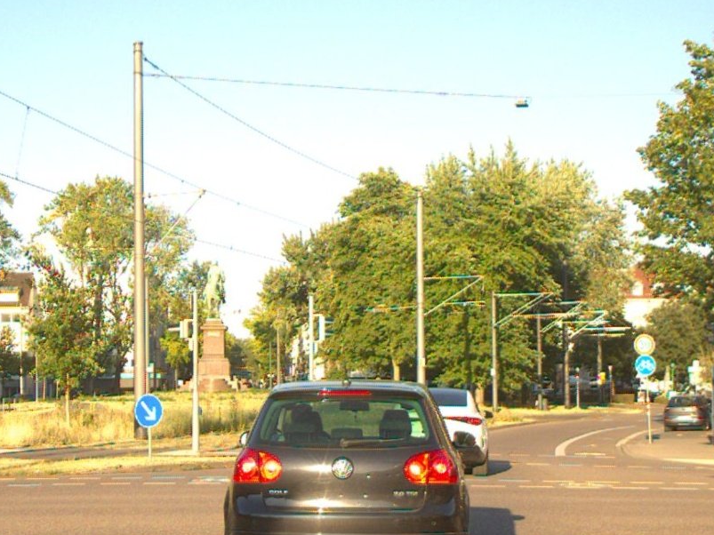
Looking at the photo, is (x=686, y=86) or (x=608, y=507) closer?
(x=608, y=507)

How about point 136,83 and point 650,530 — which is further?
point 136,83

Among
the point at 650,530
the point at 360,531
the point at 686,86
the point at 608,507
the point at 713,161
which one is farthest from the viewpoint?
the point at 686,86

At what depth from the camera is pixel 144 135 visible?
43058 millimetres

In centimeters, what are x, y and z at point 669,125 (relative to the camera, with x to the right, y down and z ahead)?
(1079, -466, 5173)

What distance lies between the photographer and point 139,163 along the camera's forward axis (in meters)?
42.9

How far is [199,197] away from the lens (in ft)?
139

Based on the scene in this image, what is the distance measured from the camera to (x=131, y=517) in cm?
1546

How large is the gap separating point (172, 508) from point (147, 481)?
5.59 metres

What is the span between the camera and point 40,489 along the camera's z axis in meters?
20.1

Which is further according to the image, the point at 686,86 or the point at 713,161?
the point at 686,86

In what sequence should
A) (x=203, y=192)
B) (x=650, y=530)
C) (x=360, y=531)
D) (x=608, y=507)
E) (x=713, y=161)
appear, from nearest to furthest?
(x=360, y=531) < (x=650, y=530) < (x=608, y=507) < (x=203, y=192) < (x=713, y=161)

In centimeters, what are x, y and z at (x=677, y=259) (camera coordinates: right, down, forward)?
(1125, -24, 5221)

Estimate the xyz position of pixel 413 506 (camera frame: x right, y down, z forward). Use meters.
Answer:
(0.37, 1.47, 9.30)

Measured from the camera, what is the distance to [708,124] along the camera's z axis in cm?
5202

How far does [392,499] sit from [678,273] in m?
44.0

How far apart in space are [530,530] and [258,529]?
5756mm

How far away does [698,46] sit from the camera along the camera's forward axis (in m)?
54.1

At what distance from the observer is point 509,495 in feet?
62.6

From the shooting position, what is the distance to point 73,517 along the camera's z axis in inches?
612

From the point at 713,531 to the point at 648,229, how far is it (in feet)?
134

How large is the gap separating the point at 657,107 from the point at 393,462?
47274 millimetres

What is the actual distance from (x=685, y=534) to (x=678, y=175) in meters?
41.2
